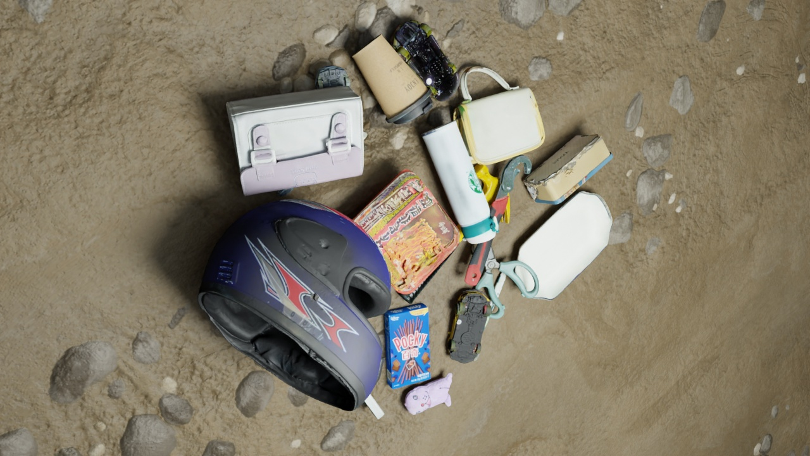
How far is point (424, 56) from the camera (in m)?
0.992
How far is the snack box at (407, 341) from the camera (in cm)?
113.3
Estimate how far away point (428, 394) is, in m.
1.155
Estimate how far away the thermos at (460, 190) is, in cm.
105.6
